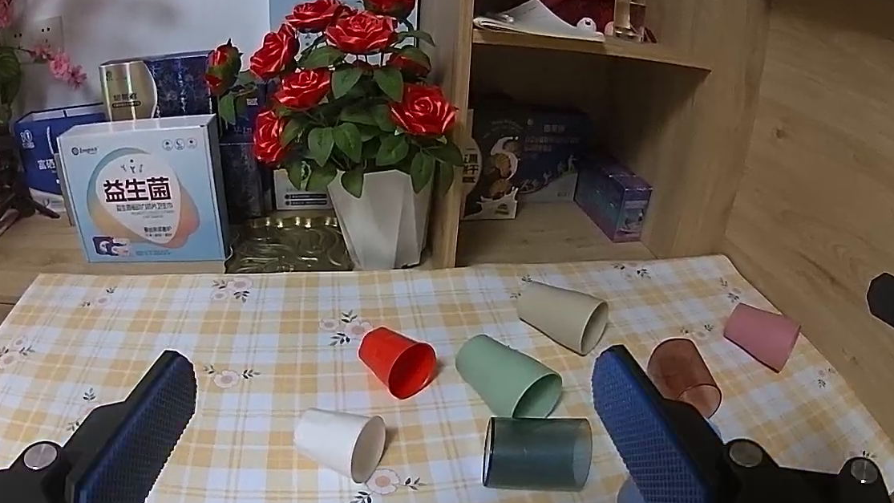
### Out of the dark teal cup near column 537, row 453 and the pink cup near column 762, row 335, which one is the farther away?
pink cup

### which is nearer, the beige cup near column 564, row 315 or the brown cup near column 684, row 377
brown cup

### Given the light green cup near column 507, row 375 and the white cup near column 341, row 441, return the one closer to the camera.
white cup

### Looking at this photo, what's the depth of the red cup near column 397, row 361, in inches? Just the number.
20.6

